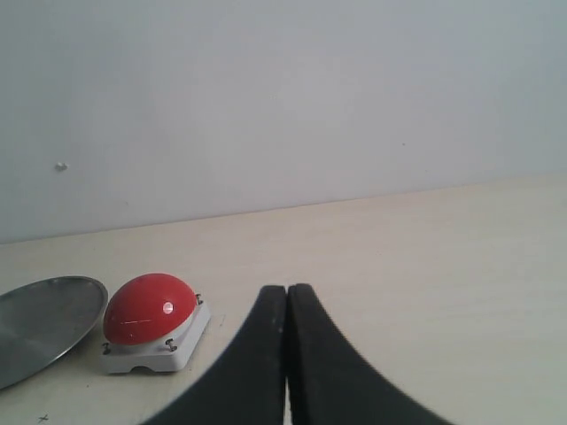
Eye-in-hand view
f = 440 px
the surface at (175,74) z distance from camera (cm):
62
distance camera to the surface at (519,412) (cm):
31
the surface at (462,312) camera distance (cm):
42
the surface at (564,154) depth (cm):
64
